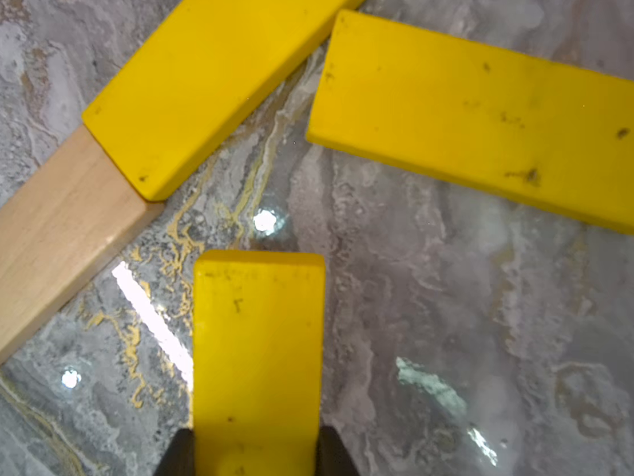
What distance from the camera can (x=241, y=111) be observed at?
0.10m

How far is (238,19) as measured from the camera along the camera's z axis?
0.313 feet

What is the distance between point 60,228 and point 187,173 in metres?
0.04

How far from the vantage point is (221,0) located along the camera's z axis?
95 millimetres

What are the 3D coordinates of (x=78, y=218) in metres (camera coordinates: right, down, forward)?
(-0.067, -0.005, 0.098)

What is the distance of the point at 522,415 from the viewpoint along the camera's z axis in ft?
0.40

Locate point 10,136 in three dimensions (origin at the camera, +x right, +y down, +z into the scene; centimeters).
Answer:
(-10.0, -3.1, 10.9)

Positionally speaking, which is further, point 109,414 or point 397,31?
point 109,414

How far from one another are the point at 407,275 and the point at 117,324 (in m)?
0.09

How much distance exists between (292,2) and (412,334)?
0.09 meters

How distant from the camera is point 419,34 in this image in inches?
3.85

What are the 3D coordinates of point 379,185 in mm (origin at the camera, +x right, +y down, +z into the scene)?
(17, -14, 115)

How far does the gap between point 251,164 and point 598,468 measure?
0.414 feet

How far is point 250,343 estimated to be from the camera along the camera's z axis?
3.38 inches

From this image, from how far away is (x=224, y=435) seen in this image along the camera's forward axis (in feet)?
0.29

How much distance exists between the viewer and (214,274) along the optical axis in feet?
0.28

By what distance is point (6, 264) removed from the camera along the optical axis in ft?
0.32

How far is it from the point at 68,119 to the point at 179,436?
0.308 feet

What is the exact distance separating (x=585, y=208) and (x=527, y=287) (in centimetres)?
2.6
